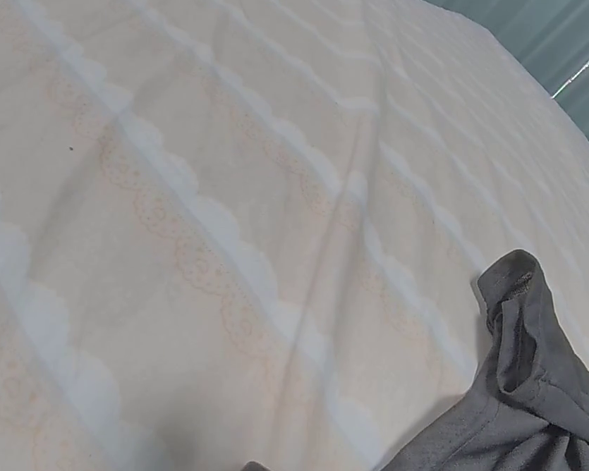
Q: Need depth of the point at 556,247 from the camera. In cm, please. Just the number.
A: 30.9
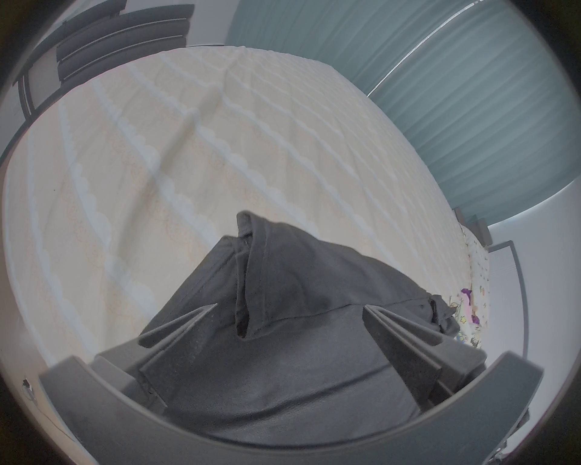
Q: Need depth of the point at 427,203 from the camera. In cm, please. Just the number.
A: 45.4
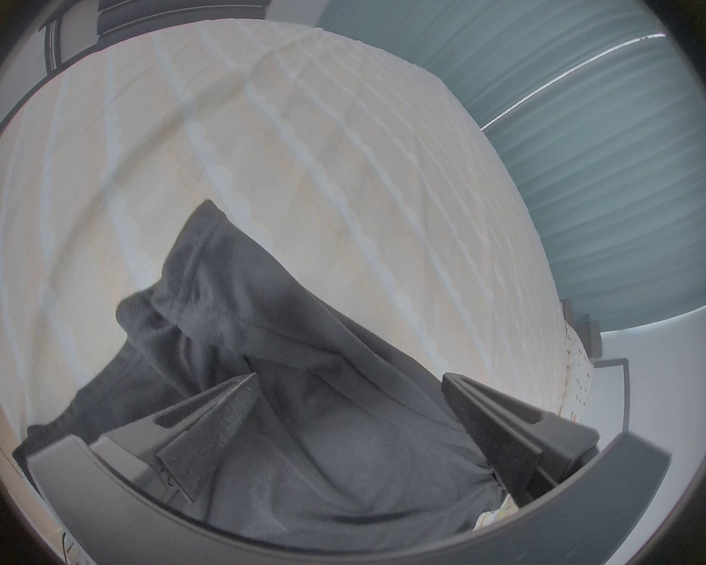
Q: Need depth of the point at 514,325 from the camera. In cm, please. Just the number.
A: 31.7
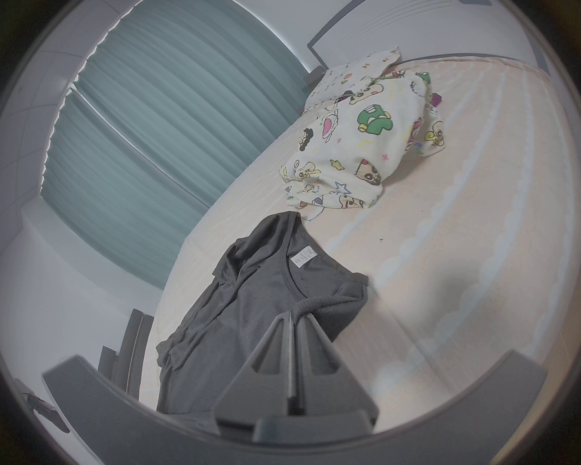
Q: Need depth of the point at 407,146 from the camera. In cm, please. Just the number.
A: 14.5
